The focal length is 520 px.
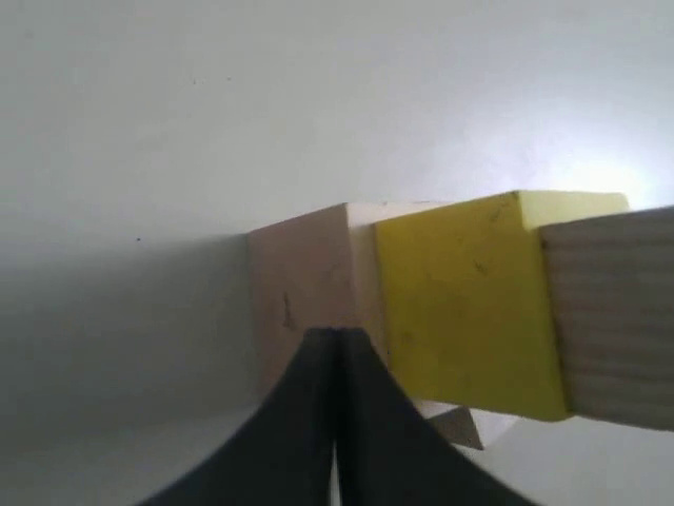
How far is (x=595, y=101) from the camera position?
0.452 metres

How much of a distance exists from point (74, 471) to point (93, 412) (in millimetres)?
21

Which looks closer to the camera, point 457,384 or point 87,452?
point 457,384

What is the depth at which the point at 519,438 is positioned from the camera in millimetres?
334

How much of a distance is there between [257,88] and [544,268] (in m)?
0.172

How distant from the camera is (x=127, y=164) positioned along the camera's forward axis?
216 millimetres

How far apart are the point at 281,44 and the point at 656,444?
430 millimetres

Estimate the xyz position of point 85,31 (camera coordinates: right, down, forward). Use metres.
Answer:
(-0.102, -0.081, 0.215)

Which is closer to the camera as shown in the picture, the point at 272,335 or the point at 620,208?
the point at 620,208

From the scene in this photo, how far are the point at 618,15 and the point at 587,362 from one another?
488mm

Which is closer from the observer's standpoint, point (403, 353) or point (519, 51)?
point (403, 353)

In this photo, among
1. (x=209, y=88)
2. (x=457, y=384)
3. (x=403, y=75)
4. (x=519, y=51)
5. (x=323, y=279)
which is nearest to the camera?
(x=457, y=384)

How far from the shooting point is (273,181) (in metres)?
0.255

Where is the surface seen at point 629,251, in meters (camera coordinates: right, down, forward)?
(0.067, 0.005, 0.120)

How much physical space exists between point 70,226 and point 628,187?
0.449 meters

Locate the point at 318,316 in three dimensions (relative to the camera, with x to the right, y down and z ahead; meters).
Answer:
(-0.006, 0.033, 0.195)

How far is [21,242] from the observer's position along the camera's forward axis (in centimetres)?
19.0

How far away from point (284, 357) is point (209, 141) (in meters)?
0.103

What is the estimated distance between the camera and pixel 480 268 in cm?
14.7

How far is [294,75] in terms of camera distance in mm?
272

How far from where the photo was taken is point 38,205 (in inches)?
7.68

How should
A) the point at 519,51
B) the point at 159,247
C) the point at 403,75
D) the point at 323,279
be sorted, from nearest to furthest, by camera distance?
1. the point at 323,279
2. the point at 159,247
3. the point at 403,75
4. the point at 519,51

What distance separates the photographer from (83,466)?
0.627 feet
